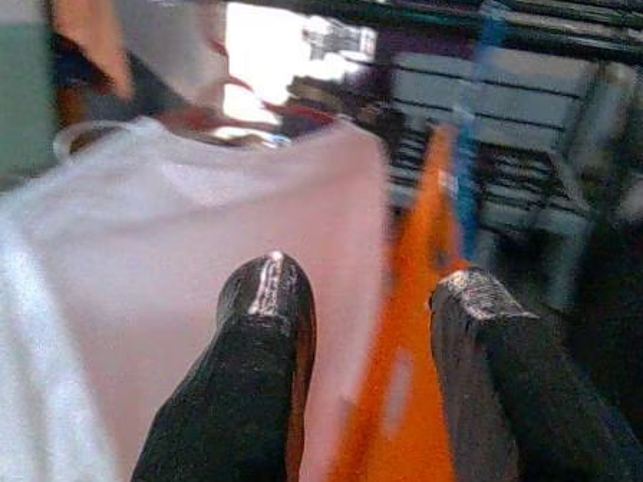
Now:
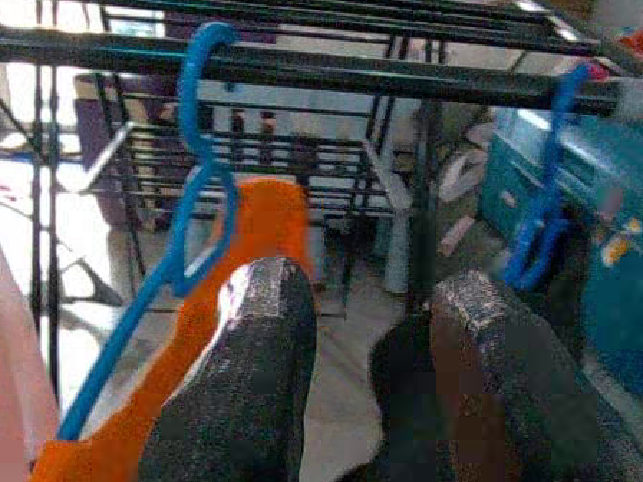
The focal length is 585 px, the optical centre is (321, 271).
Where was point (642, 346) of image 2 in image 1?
out of view
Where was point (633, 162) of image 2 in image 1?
out of view
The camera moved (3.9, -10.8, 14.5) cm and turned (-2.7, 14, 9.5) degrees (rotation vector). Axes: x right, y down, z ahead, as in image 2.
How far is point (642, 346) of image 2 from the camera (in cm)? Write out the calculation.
In image 1: out of view, so can't triangulate
Depth ≈ 75.9 cm
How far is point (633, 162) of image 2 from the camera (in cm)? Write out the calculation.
In image 1: out of view, so can't triangulate
Depth ≈ 79.6 cm
